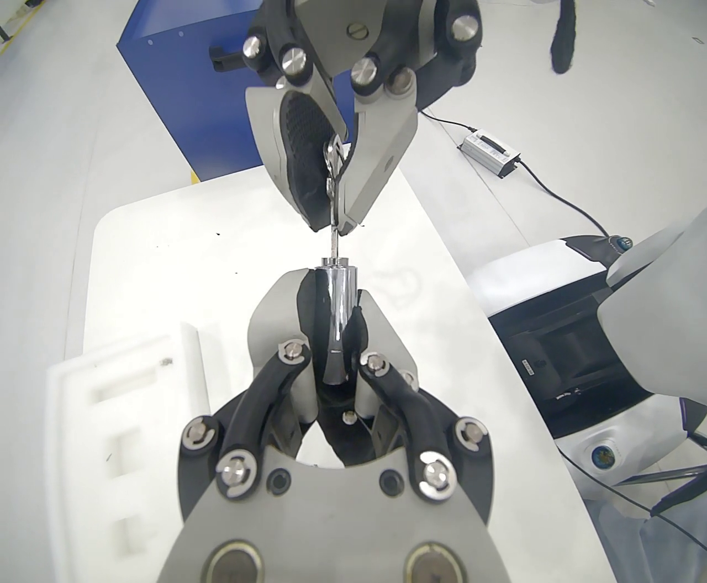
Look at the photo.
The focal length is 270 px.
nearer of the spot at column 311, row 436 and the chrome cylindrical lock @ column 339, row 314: the chrome cylindrical lock @ column 339, row 314
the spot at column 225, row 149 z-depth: 55 cm
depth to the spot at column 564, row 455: 50 cm
